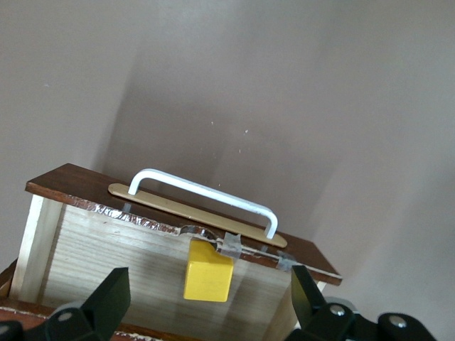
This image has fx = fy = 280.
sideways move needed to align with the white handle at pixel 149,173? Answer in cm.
6.9 left
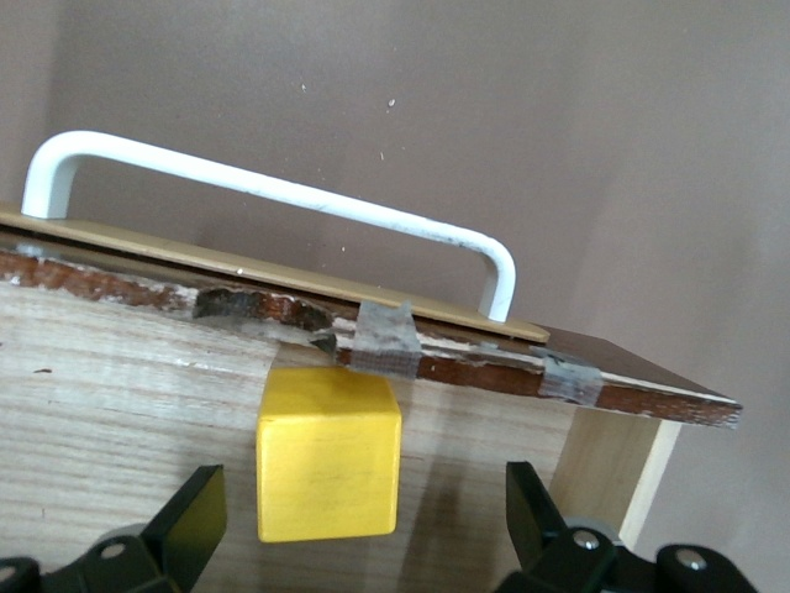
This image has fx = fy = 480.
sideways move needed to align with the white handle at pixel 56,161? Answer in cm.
9.5 left
